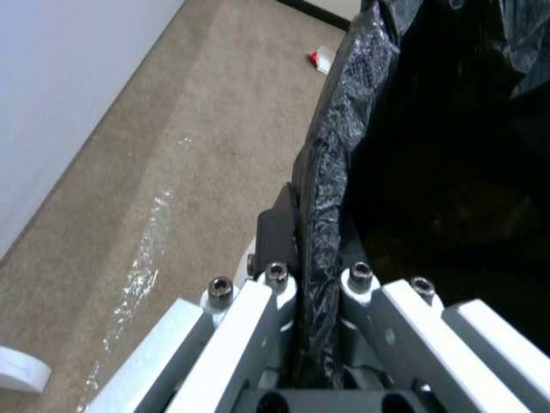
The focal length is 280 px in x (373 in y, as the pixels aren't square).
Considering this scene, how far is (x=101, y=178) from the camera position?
623mm

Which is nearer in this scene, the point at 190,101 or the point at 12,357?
the point at 12,357

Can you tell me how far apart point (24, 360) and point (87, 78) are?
43.7 cm

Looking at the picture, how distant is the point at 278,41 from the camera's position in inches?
51.60

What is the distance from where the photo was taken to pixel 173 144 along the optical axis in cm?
74.8

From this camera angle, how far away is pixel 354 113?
101 millimetres

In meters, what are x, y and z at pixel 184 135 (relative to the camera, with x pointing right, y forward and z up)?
(-0.250, 0.778, 0.146)

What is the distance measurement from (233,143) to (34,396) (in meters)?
0.592

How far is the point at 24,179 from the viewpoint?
0.477m

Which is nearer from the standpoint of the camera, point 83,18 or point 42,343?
point 42,343

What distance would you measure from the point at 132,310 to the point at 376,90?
20.32 inches

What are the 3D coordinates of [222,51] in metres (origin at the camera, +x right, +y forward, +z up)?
(-0.207, 1.099, 0.453)

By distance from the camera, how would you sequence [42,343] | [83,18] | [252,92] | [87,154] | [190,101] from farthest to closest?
[252,92]
[190,101]
[87,154]
[83,18]
[42,343]

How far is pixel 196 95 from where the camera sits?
0.897 m

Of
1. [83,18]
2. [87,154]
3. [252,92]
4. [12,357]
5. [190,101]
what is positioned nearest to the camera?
[12,357]

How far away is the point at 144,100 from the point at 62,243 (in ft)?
1.321

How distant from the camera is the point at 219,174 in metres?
0.738

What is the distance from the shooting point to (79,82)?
0.578 m

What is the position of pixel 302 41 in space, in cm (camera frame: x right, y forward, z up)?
(14.1, 139.8, 61.5)

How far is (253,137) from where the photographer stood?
2.838ft

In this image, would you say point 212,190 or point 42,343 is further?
point 212,190

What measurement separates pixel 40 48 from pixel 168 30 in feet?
2.229

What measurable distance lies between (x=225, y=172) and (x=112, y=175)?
0.266 meters
